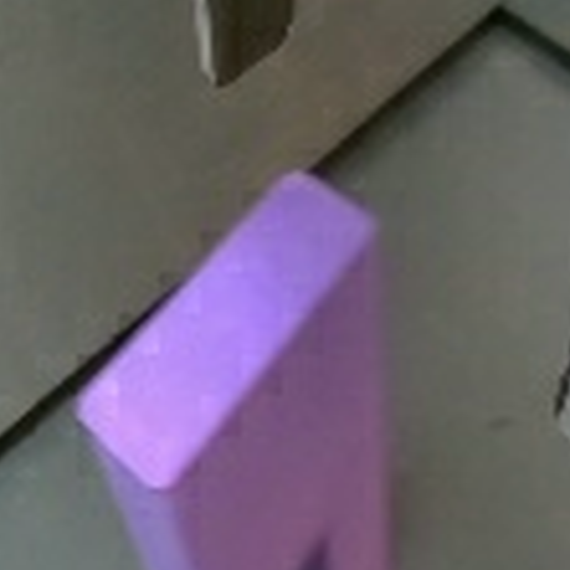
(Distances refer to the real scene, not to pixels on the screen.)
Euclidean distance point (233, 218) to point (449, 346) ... 81 millimeters
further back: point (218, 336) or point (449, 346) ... point (449, 346)
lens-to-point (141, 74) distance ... 268 millimeters
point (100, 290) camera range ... 261 millimeters
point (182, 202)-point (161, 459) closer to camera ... point (161, 459)
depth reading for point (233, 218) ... 280 millimeters
